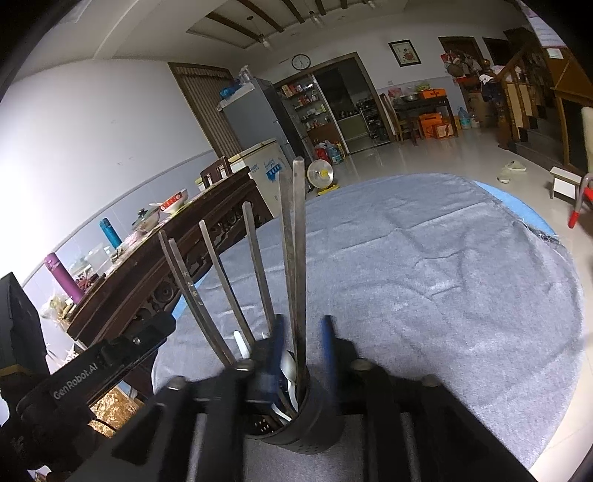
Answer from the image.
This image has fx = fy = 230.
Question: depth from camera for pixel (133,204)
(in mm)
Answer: 1338 millimeters, roughly.

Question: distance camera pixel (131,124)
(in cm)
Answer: Roughly 129.9 centimeters from the viewpoint.

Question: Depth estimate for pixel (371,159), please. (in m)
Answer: 3.335 meters from the camera.

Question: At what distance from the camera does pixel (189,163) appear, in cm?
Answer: Close to 194.6 centimeters.

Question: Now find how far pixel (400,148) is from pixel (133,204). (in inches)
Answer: That's roughly 150.8 inches.

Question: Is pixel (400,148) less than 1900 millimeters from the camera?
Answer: No.

